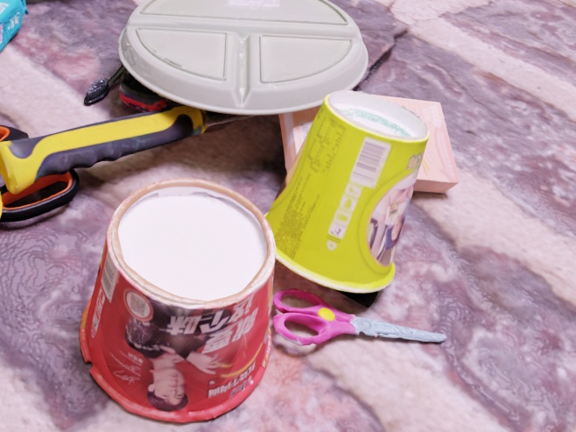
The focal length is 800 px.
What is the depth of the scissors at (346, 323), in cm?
59.3
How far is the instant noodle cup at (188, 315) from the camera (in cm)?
54.2
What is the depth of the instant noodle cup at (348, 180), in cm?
60.9
